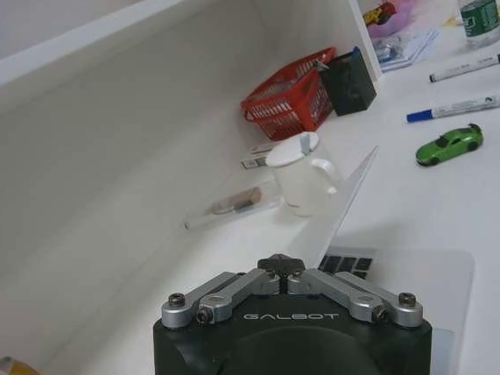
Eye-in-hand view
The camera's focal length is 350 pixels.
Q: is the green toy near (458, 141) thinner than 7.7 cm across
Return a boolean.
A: True
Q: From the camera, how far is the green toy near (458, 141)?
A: Maybe 43.8 cm.
